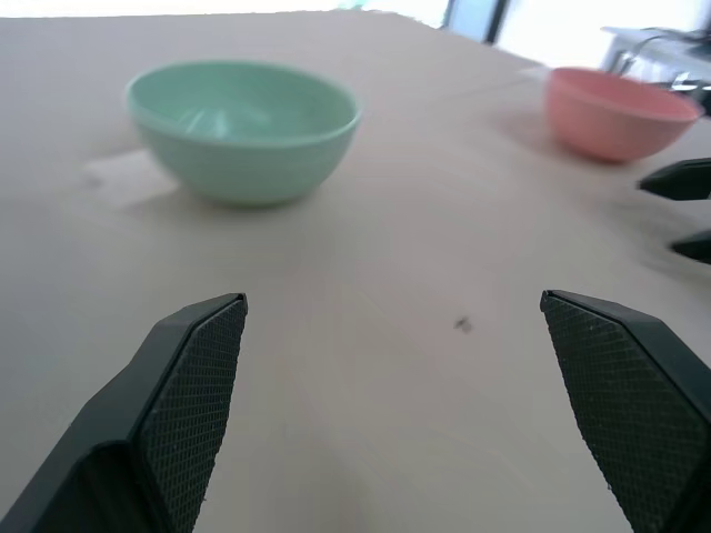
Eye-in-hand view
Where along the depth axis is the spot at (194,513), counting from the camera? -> approx. 7.0 cm
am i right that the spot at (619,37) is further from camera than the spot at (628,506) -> yes
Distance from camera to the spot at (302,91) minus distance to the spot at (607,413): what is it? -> approx. 24.5 cm
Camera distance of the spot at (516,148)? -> approx. 41.5 cm
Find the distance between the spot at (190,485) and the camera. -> approx. 6.9 cm
